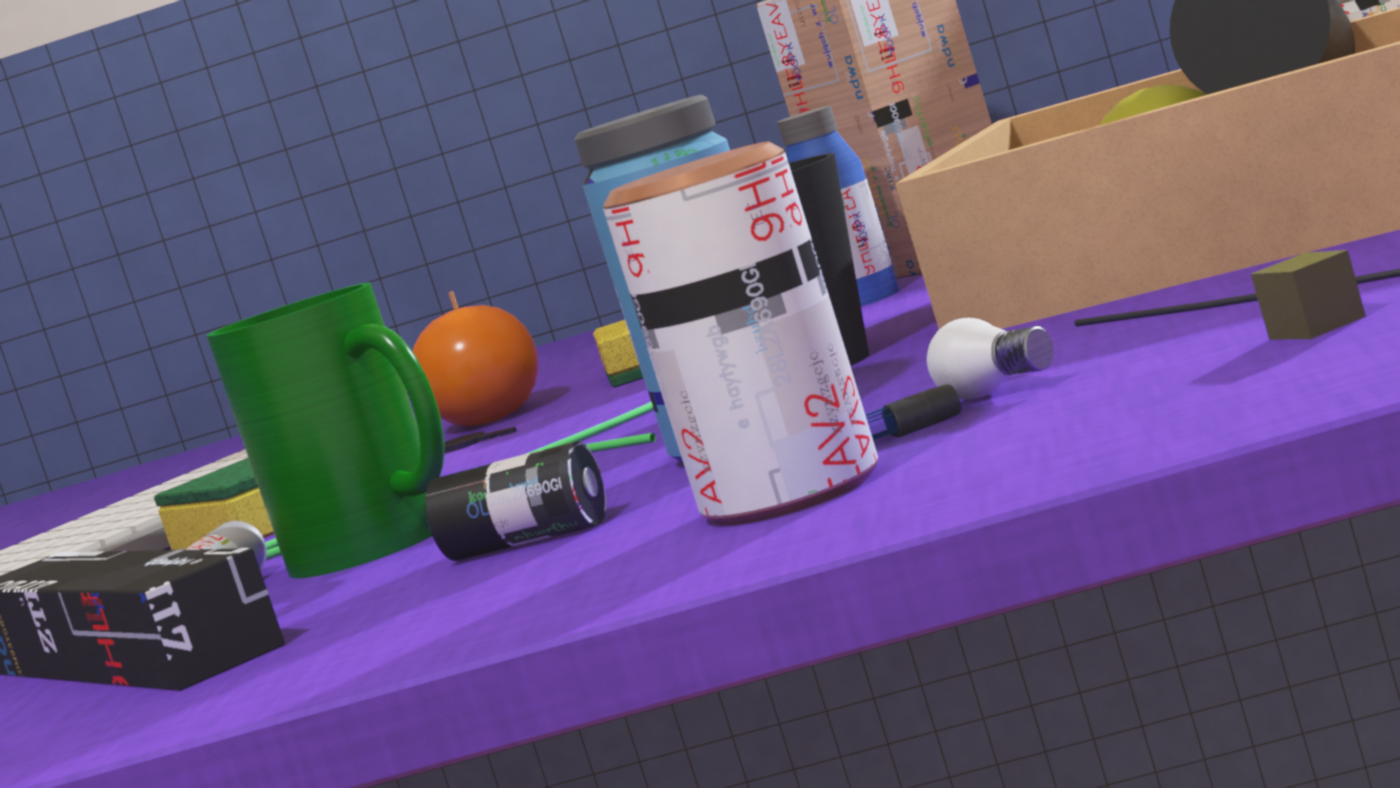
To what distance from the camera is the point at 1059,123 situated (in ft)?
4.265

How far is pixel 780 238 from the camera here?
0.868m

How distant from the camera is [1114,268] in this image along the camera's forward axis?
1113 mm

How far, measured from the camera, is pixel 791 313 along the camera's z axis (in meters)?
0.868

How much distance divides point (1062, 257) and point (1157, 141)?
66 mm

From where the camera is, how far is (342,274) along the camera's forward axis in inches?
66.14

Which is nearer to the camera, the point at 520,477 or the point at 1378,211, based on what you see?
the point at 520,477

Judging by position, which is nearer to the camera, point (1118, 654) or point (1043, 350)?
point (1043, 350)

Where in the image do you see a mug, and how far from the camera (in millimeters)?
(1255,39), 1154 millimeters

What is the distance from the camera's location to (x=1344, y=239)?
1.077m

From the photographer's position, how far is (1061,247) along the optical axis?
1119 mm

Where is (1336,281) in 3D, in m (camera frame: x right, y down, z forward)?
(0.224, -0.040, 0.899)

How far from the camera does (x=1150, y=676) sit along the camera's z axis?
65.86 inches

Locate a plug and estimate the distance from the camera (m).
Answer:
(914, 412), 0.949 m

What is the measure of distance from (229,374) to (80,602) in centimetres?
13.5

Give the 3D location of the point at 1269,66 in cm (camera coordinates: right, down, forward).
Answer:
(25.7, -14.8, 115.2)

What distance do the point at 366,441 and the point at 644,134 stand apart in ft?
0.566

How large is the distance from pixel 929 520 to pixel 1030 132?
1.789ft

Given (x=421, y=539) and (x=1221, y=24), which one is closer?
(x=421, y=539)
